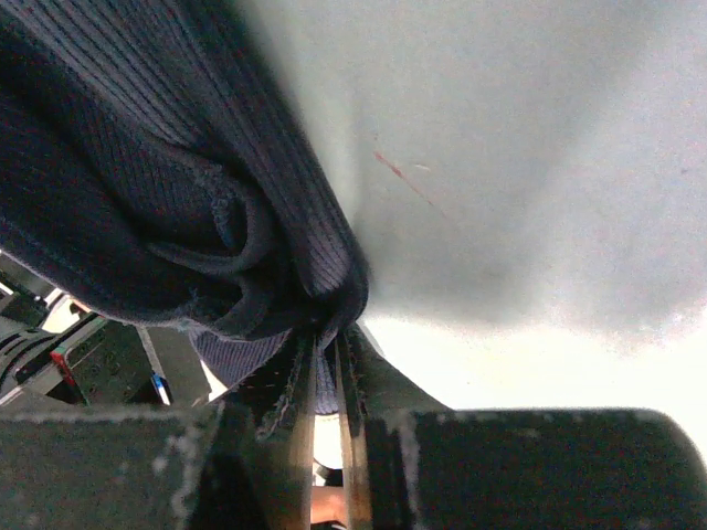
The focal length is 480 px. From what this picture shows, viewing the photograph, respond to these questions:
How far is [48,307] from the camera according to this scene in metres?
0.462

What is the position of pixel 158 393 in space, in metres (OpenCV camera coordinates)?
(-0.113, 0.075, 0.269)

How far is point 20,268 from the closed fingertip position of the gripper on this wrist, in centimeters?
43.2

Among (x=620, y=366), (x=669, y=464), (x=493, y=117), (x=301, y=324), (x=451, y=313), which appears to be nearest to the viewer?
(x=669, y=464)

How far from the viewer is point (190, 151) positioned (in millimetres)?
119

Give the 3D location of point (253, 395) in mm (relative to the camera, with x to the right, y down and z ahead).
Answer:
(-17, 23, 81)

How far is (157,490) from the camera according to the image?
30mm

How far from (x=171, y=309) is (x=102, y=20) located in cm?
8.0

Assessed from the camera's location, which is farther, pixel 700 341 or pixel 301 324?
pixel 301 324

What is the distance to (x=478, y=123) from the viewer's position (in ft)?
0.202

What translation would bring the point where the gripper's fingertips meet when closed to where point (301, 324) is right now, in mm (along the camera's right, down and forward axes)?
(-7, -1, -17)

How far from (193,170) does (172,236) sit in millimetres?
27

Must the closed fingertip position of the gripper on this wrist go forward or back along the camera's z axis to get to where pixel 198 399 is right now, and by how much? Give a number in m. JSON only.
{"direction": "forward", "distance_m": 0.113}

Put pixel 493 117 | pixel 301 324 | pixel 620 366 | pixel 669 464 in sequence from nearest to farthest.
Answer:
pixel 669 464 < pixel 493 117 < pixel 620 366 < pixel 301 324

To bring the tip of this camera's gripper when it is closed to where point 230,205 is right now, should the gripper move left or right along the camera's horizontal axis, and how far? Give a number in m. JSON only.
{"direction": "left", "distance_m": 0.024}

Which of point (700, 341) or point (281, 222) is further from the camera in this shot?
point (281, 222)

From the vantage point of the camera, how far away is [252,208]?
120 millimetres

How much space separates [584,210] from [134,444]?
57 millimetres

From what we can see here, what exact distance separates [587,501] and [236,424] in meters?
0.025

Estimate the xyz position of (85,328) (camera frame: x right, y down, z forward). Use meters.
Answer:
(-0.133, 0.032, 0.228)

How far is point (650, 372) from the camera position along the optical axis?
3.22 inches

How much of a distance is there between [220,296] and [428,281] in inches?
2.80

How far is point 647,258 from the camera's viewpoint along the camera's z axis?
6.2 cm

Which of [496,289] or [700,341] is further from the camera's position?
[496,289]

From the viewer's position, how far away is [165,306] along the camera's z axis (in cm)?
14.3

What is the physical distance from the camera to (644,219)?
2.27 inches

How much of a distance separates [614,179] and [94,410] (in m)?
0.058
